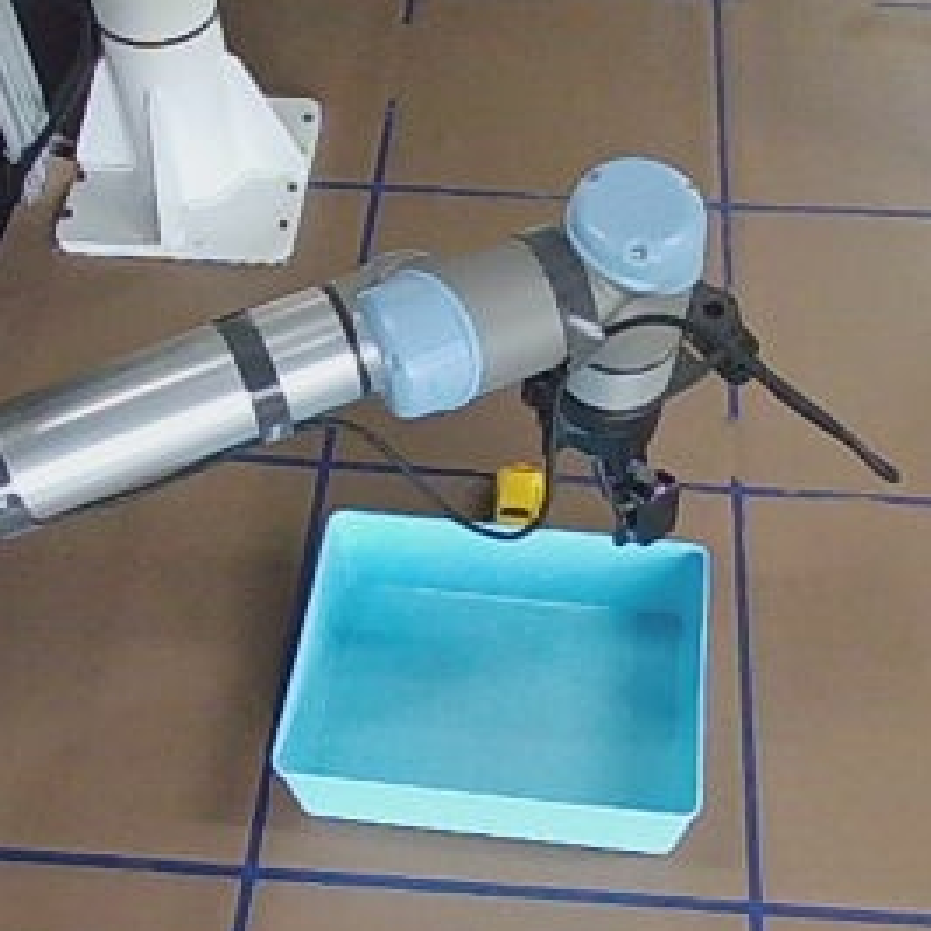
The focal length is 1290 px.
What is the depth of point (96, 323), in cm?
135.8
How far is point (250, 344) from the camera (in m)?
0.776
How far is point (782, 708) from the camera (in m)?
1.106
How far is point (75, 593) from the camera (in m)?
1.169
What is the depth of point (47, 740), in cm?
108.9
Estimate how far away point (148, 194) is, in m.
1.442
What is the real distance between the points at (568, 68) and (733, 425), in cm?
59.6
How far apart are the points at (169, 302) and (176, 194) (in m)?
0.121
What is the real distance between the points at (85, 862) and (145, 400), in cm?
45.3
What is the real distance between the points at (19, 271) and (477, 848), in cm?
81.8
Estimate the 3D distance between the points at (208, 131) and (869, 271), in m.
0.728
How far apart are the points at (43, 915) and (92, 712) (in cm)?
17.3
